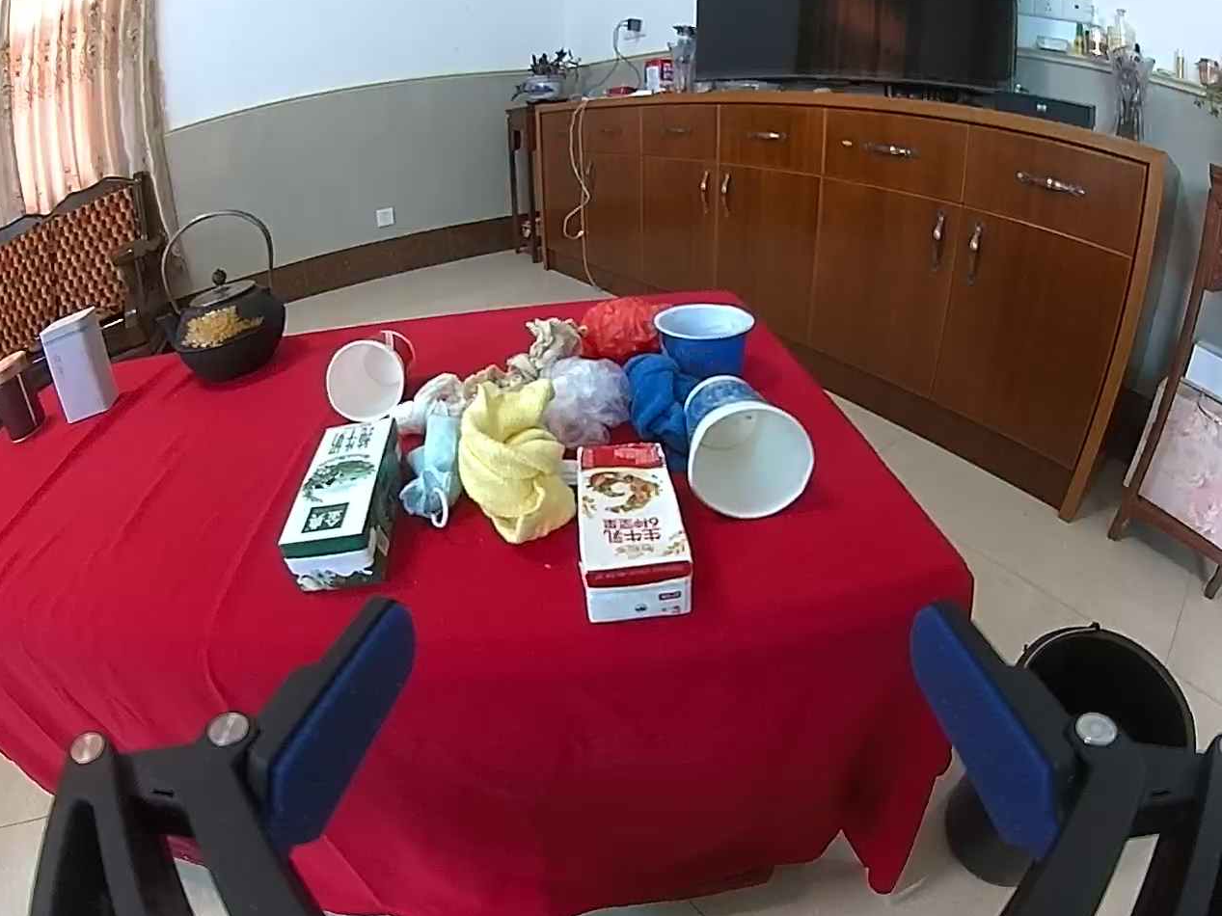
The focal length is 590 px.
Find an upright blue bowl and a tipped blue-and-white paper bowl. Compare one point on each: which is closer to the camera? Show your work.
Upright blue bowl: pixel (704, 342), depth ≈ 47.9 cm
Tipped blue-and-white paper bowl: pixel (747, 448), depth ≈ 34.8 cm
Comparison: 34.8 < 47.9
Answer: tipped blue-and-white paper bowl
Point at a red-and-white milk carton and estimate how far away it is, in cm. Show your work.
Pixel: (634, 535)
Edge pixels: (578, 536), (685, 527)
Span in the image = √((685 − 578)² + (536 − 527)²) = 107 px
Physical span ≈ 5.3 cm
Depth = focal length × physical span ÷ span in the image = 590 × 5.3 ÷ 107 = 29.2 cm
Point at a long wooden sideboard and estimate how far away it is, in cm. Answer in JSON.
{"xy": [868, 231], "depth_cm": 126.2}
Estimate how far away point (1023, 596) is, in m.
0.874
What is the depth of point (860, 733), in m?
0.356
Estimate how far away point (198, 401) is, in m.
0.517
